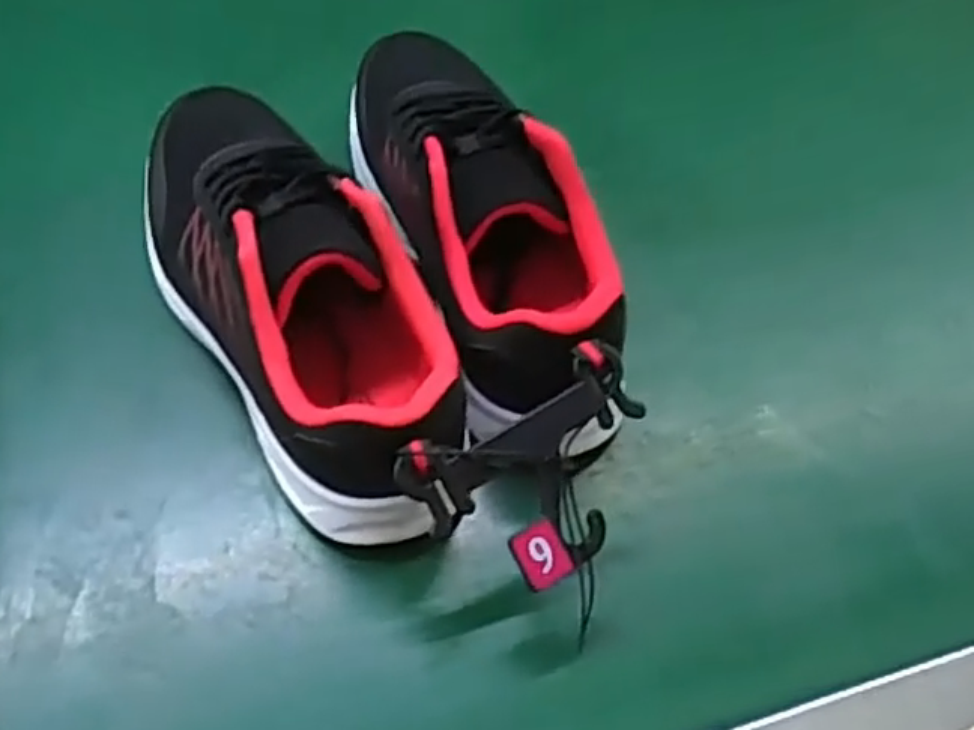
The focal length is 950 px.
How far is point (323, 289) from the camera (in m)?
0.39
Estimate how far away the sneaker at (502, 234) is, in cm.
46.8
